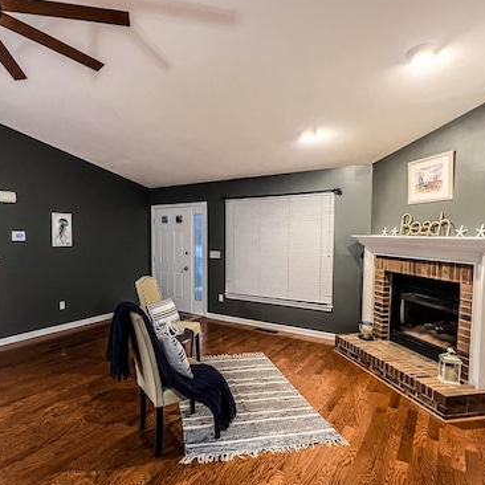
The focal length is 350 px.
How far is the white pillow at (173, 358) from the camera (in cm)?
231.0
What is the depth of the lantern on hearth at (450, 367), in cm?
287.8
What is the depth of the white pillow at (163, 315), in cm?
250.9
